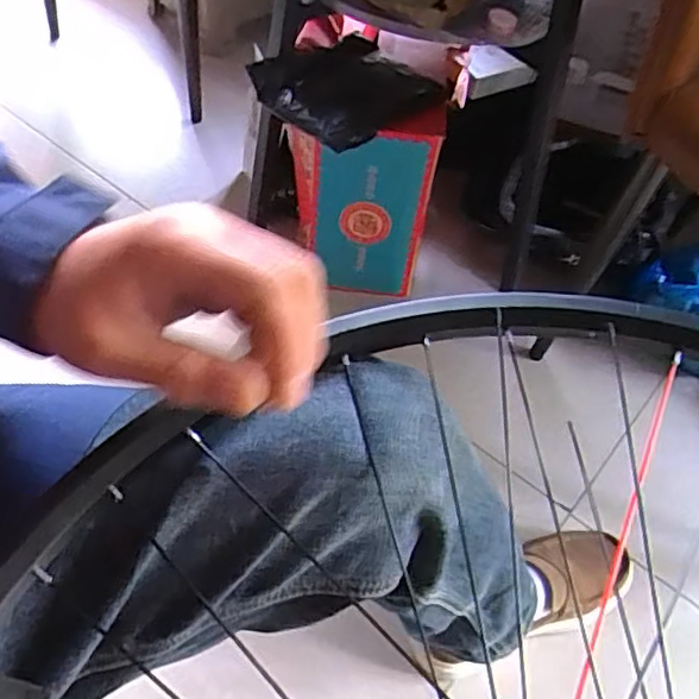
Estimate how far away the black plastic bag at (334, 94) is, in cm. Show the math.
Edges: (246, 67), (446, 96)
Real span ≈ 26.4 cm
Span in the image = √((446 − 246)² + (96 − 67)²) = 202 px
Focal length ≈ 690 px
Depth = focal length × real span / span in the image = 690 × 26.4 / 202 = 90.2 cm
